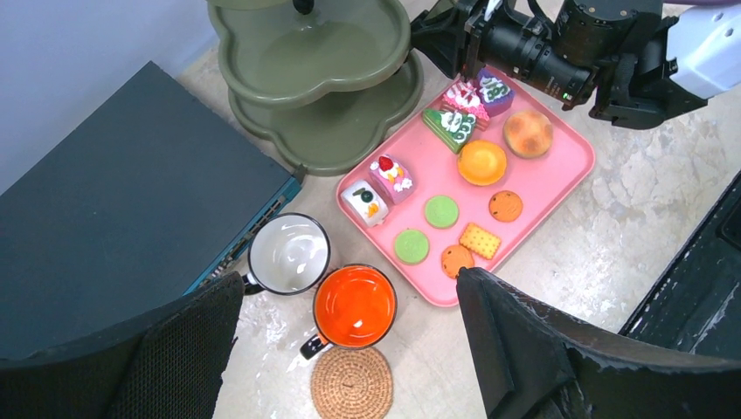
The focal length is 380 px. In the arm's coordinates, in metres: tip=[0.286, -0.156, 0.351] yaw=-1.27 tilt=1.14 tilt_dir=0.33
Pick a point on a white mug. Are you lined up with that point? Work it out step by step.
White mug: pixel (292, 257)
Where the gripper would land, going straight down: (384, 312)
Offset right in the picture ≈ -0.099 m
Offset up in the picture ≈ 0.057 m
Picture right, in the arm's axes = (cos(yaw), sin(yaw)) = (cos(-1.27), sin(-1.27)) = (0.296, -0.955)
Picture up, in the arm's axes = (-sin(yaw), cos(yaw)) = (0.955, 0.296)
Move = offset right × picture right + offset up × picture up = -0.099 × (0.296, -0.955) + 0.057 × (0.955, 0.296) = (0.025, 0.111) m
Goal = tip + move = (0.286, -0.156) + (0.025, 0.111) = (0.311, -0.045) m
Distance to move = √(0.025² + 0.111²) = 0.114 m
Lined up (within 0.02 m)? 0.114 ≥ 0.02, so no
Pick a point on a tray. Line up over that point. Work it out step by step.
Tray: pixel (543, 178)
Where the gripper would land, going straight down: (384, 312)
Offset right in the picture ≈ 0.214 m
Offset up in the picture ≈ 0.176 m
Picture right, in the arm's axes = (cos(yaw), sin(yaw)) = (cos(-1.27), sin(-1.27)) = (0.296, -0.955)
Picture up, in the arm's axes = (-sin(yaw), cos(yaw)) = (0.955, 0.296)
Move = offset right × picture right + offset up × picture up = 0.214 × (0.296, -0.955) + 0.176 × (0.955, 0.296) = (0.231, -0.152) m
Goal = tip + move = (0.286, -0.156) + (0.231, -0.152) = (0.517, -0.308) m
Distance to move = √(0.231² + (-0.152)²) = 0.277 m
Lined up already (within 0.02 m)? 0.277 ≥ 0.02, so no
